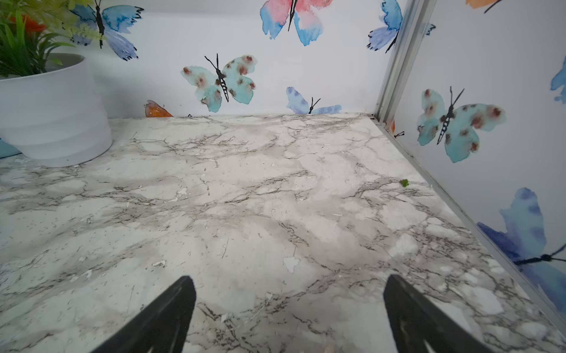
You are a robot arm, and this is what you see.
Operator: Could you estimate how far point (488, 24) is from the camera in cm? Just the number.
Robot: 26.1
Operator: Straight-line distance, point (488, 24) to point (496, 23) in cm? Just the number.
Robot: 0.9
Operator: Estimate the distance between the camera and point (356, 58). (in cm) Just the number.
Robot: 40.4
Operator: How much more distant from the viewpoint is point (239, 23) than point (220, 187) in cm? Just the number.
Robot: 9.0
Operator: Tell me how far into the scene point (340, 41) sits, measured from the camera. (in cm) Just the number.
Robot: 38.5
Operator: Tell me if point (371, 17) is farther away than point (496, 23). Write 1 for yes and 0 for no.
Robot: 1
